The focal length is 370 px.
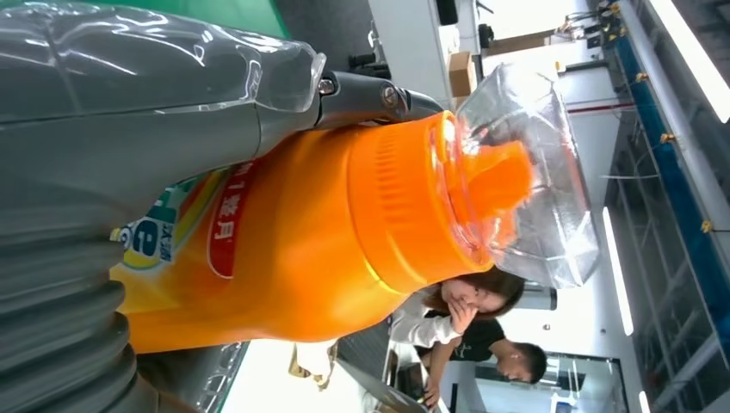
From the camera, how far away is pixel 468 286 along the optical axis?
3.592ft

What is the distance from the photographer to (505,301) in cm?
109.2

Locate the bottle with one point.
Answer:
[327,233]
